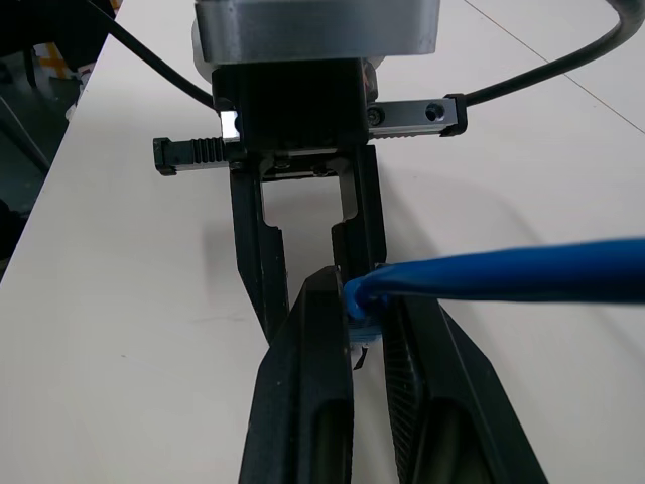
**At what distance from the camera does the spot at pixel (368, 256) appear?**
About 5.0 in.

**Tell me the distance from the camera to the spot at pixel (423, 232).**
About 8.9 in.

**From this vantage point, how far off is the spot at pixel (360, 29)?**
About 3.1 in.

**Pick the nearer of the spot at pixel (268, 267) and the spot at pixel (363, 313).**
The spot at pixel (363, 313).

**Compute the depth of the spot at pixel (294, 315) in camera coordinates.**
About 3.0 in.

**distance from camera to the spot at pixel (119, 362)?**
About 6.6 in.

**Let me check the distance from the spot at pixel (363, 313) to the spot at pixel (268, 267).**
About 1.9 in.

**Distance between the spot at pixel (360, 29) and the spot at pixel (119, 362) please**
About 6.3 in.

